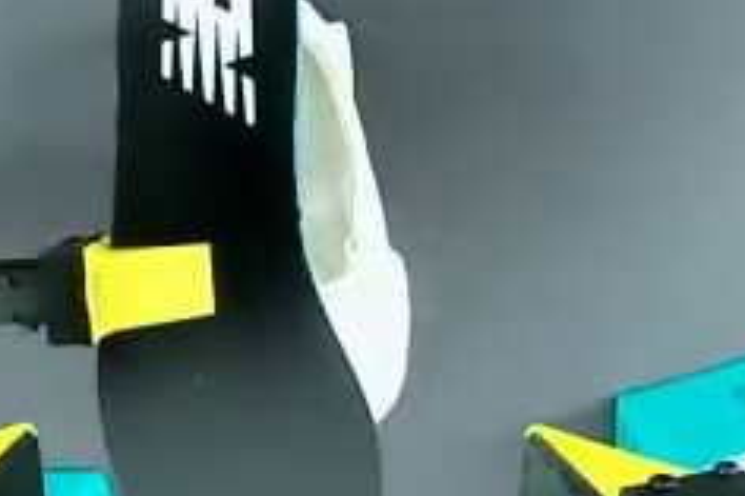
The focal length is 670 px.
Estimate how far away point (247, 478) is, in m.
0.202
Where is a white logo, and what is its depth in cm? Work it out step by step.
Location: (209, 4)
Opposite edges: (165, 37), (250, 37)
Apparent size = 250 - 165 = 85 px
Real size ≈ 2.7 cm
Depth = focal length * real size / apparent size = 670 * 2.7 / 85 = 21.3 cm
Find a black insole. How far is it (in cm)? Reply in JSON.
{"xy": [238, 424], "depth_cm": 20.1}
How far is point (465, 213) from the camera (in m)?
0.465
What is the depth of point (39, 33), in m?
0.470
